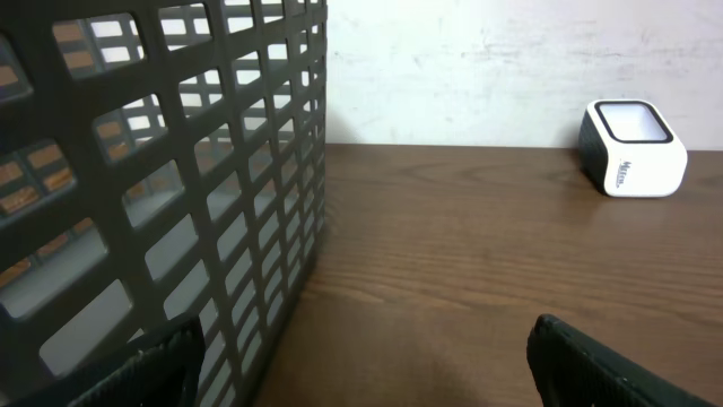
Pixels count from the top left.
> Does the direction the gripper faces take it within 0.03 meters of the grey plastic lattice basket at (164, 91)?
no
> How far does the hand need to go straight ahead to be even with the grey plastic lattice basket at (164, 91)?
Approximately 4.7 centimeters.
